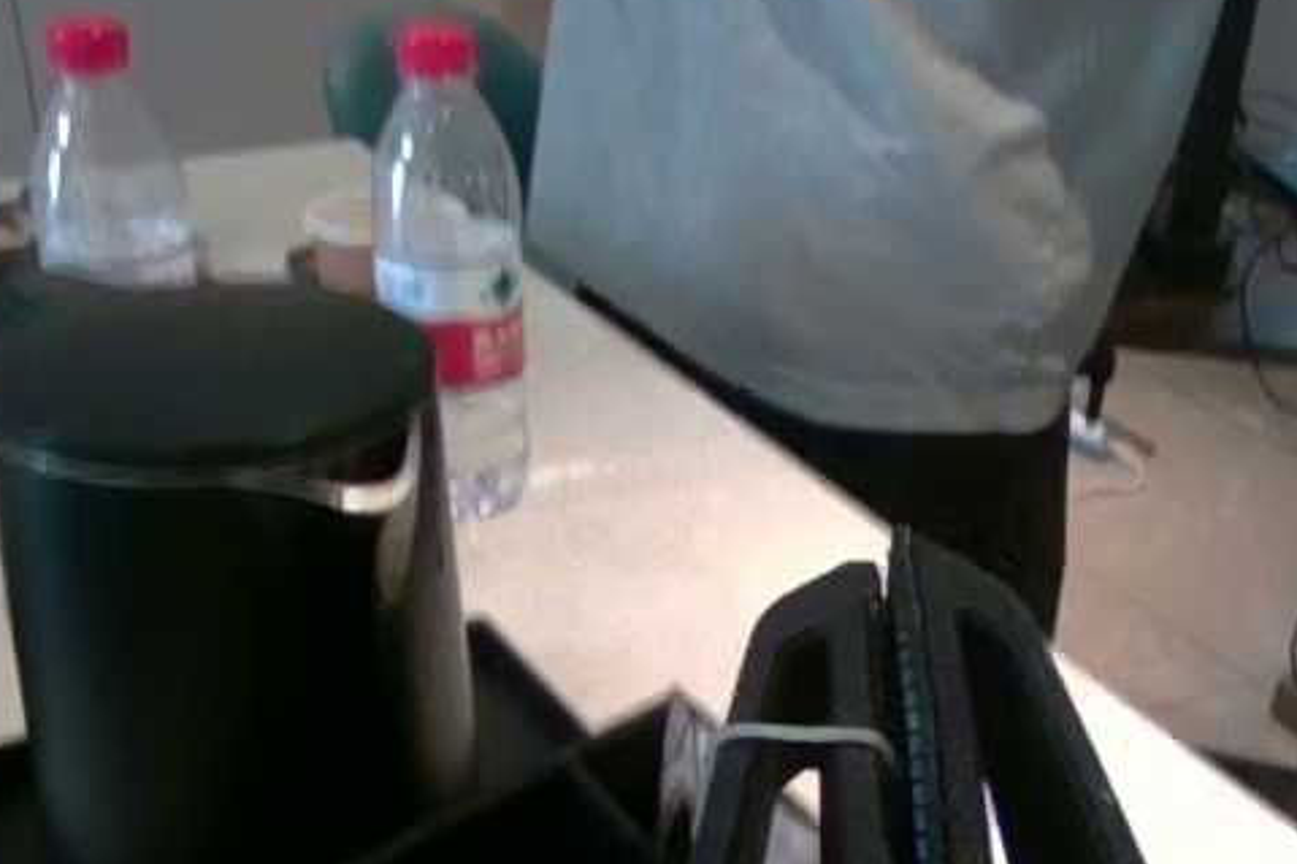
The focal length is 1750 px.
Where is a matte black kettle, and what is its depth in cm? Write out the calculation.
Location: (204, 413)
Endpoints: (19, 668), (462, 617)
Span in pixels = sqrt((462 - 19)^2 + (668 - 617)^2) = 446 px
Actual span ≈ 11.7 cm
Distance from the camera = focal length * actual span / span in pixels = 1750 * 11.7 / 446 = 45.9 cm
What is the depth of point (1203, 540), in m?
2.416
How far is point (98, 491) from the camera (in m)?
0.415
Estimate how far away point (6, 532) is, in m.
0.443
